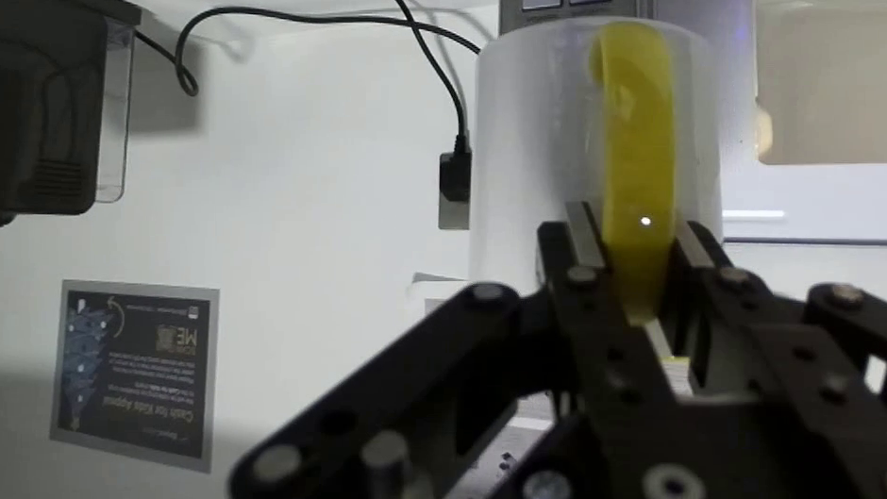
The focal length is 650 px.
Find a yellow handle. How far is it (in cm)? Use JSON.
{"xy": [629, 58], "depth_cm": 15.4}
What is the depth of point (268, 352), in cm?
81.0
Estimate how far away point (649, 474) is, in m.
0.072
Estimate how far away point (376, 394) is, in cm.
9.3
